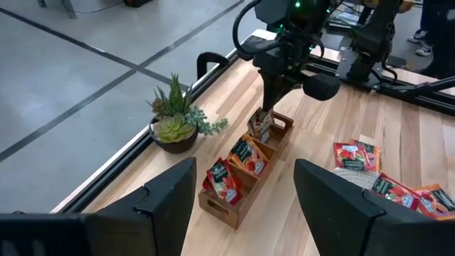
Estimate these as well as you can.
Looking at the gripper, you'd find the small potted succulent located at (174, 122) off to the left in this shot.
Left/right direction to push the orange sachet already located at (248, 156) to the small potted succulent located at (174, 122): left.
